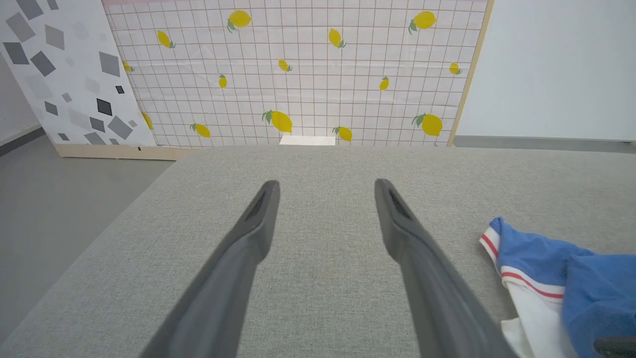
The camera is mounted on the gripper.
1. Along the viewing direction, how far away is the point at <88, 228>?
0.736 meters
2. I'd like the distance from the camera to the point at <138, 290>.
0.229 meters
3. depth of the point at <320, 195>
0.325 meters
